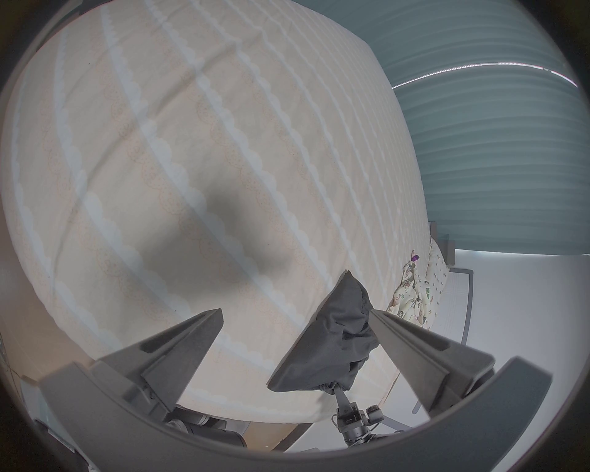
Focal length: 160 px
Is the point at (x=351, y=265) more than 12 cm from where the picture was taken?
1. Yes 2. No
1
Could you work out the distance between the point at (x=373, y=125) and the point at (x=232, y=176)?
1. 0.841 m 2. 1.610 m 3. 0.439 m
3
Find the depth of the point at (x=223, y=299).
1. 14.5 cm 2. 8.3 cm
1
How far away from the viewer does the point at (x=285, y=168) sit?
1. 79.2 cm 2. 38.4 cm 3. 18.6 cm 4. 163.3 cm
3
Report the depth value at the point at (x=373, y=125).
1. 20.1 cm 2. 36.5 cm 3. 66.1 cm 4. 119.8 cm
2
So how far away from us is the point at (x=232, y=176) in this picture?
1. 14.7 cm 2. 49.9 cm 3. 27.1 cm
1
